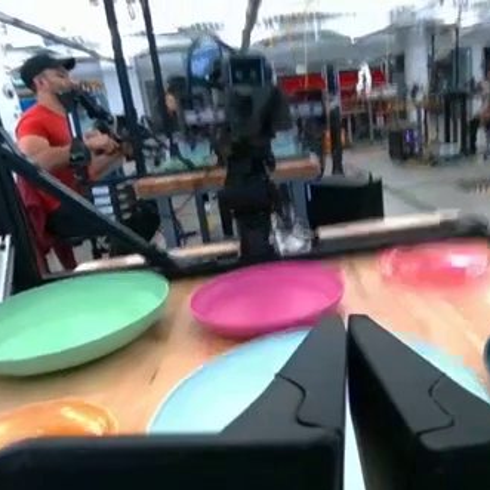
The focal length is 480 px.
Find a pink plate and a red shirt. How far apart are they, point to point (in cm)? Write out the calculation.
Pink plate: pixel (273, 296), depth: about 63.8 cm
Red shirt: pixel (42, 123), depth: about 192.0 cm
Gap in the image plane: about 116.7 cm
Depth gap = 192.0 - 63.8 = 128.2 cm
Total distance = sqrt(gap in the image plane^2 + depth gap^2) = sqrt(116.7^2 + 128.2^2) = 173.4 cm
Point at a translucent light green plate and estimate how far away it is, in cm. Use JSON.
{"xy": [79, 317], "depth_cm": 63.6}
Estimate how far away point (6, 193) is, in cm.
68.5
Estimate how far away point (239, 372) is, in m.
0.449
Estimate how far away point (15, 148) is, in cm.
68.6
